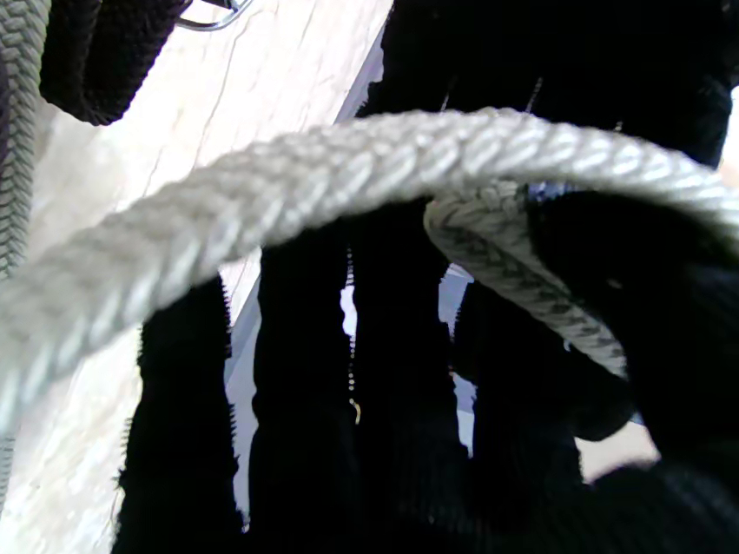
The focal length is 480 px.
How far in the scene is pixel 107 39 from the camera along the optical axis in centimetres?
16.2

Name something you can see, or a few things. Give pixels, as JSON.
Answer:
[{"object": "beige braided woven belt", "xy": [321, 185]}]

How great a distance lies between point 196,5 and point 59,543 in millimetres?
316

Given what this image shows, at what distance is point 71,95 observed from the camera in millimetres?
156

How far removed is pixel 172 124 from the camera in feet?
0.860

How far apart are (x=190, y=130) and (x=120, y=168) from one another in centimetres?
6.0

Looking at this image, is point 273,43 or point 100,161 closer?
point 100,161

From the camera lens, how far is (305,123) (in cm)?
46.4

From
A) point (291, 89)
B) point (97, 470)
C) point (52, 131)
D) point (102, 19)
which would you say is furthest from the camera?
point (291, 89)

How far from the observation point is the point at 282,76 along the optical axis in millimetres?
380

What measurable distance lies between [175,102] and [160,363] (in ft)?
0.663

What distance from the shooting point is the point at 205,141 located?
302 mm

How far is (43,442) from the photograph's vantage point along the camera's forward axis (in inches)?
9.72

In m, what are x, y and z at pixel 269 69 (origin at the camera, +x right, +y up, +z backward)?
(-0.074, 0.156, -0.354)

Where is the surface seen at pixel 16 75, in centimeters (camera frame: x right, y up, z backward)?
(-10.0, 5.7, -13.6)

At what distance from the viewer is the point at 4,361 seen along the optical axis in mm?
46

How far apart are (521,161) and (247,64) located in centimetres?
31.0

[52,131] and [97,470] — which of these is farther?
[97,470]
